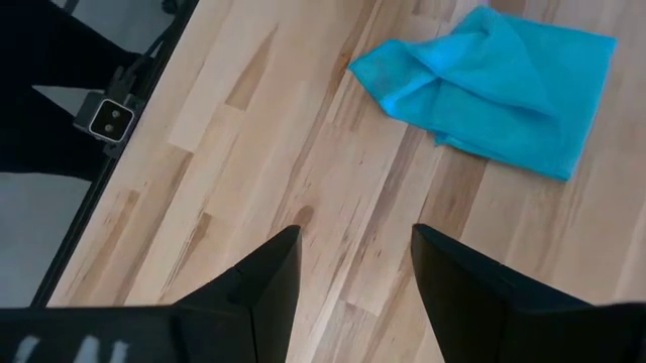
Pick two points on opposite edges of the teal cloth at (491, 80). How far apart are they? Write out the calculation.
True size ≈ 22.1 cm
Edge pixels: (377, 47), (596, 111)
Size in the image = √((596 - 377)² + (111 - 47)²) = 228 px
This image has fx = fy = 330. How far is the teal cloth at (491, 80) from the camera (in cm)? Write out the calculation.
Distance from the camera = focal length · true size / size in the image = 330 · 22.1 / 228 = 32.0 cm
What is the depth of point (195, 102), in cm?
40.1
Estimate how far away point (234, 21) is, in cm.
41.3
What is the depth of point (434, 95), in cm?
33.8
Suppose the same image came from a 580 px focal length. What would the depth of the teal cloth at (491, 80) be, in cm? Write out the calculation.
Distance from the camera = focal length · true size / size in the image = 580 · 22.1 / 228 = 56.2 cm
